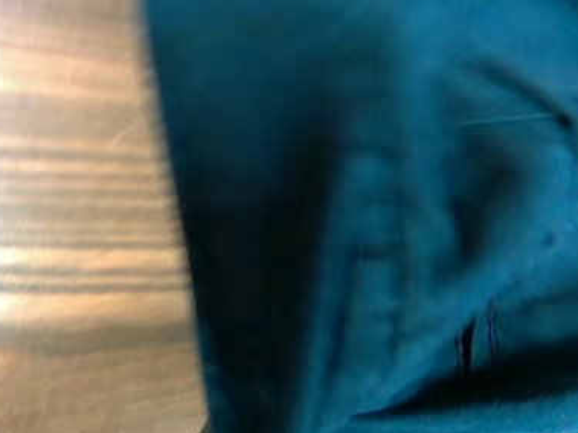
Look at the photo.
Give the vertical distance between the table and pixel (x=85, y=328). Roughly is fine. roughly 0cm
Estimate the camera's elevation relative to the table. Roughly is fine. roughly 22cm
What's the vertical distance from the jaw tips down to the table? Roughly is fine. roughly 15cm
